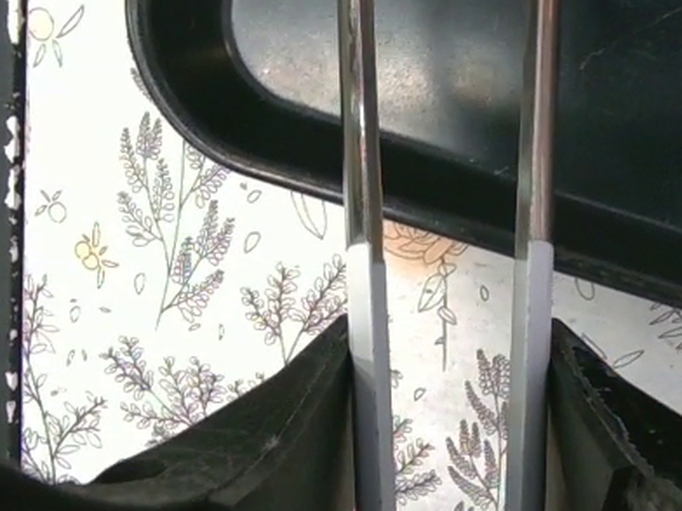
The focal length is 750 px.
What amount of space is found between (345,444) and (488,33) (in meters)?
0.119

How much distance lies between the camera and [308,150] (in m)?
0.191

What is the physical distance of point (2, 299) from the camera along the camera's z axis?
0.241 meters

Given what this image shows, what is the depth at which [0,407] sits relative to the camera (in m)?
0.251

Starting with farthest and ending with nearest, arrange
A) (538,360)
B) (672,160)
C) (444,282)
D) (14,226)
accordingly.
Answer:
(14,226), (444,282), (672,160), (538,360)

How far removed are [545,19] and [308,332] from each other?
0.405 ft

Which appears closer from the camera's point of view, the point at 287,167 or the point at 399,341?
the point at 287,167

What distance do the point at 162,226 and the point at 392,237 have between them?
6.6 centimetres

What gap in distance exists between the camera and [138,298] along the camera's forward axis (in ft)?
0.760

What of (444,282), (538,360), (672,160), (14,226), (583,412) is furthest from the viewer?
(14,226)

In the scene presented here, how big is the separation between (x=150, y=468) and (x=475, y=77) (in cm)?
14.2

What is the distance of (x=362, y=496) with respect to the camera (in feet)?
0.398

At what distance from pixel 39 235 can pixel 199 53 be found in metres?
0.078

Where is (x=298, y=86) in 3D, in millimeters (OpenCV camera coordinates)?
(-10, -45, 203)

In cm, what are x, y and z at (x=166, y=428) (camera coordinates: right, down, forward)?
(-5.2, 5.3, 24.1)

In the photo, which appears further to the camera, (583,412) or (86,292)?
(86,292)

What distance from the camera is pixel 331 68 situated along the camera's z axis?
0.656 feet

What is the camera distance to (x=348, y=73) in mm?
125

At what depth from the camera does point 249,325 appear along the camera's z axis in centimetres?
22.5

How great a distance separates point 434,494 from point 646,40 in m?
0.143

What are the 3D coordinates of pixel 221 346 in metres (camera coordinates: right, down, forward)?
(-0.034, 0.027, 0.229)

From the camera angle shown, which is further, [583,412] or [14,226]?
[14,226]

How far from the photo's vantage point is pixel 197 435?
90mm
